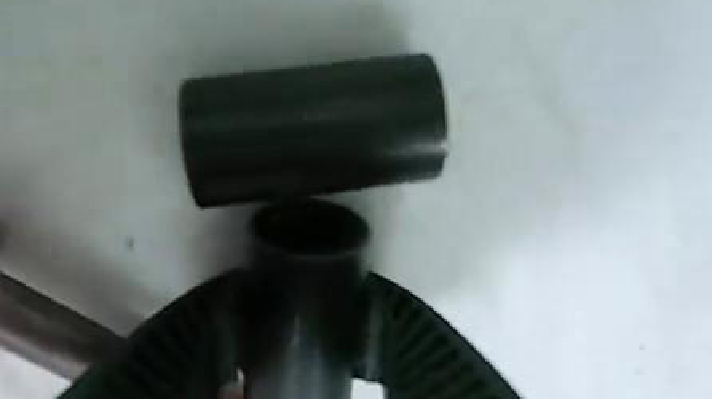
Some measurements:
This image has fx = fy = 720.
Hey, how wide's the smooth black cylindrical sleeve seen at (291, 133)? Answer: Approx. 0.7 inches.
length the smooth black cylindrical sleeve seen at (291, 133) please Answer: Approx. 1.4 inches.
